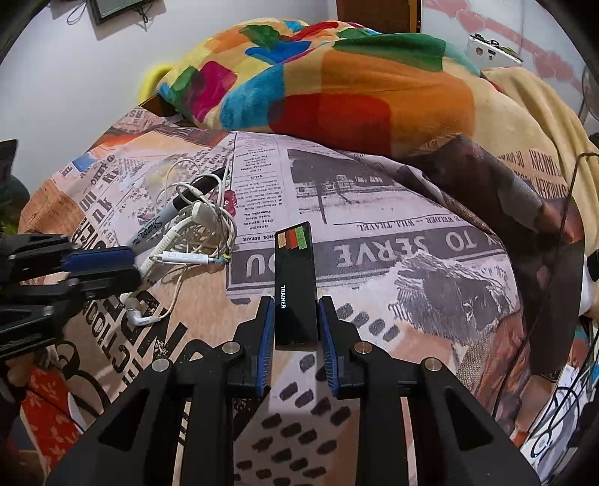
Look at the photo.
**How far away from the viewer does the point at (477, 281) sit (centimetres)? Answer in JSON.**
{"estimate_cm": 11.7}

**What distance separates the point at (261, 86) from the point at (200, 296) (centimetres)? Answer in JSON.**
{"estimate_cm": 30.2}

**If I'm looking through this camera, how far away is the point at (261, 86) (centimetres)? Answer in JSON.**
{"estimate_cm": 27.7}

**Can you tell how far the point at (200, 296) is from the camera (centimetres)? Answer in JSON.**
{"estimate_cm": 14.1}

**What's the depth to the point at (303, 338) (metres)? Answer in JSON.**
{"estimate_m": 0.109}

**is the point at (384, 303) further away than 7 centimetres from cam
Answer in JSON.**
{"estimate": true}

